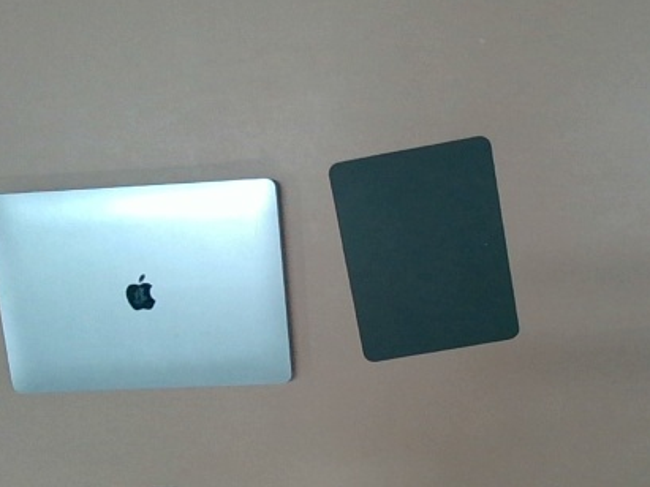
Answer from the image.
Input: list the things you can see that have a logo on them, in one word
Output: laptop
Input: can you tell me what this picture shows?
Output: a closed silver laptop and a dark, flat rectangular pad are lying on a plain brownish surface.
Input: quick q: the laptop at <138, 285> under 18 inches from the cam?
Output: Nope
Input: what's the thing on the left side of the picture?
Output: it's a closed silver laptop with an apple logo.
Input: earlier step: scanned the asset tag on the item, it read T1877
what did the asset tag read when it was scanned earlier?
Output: it read T1877
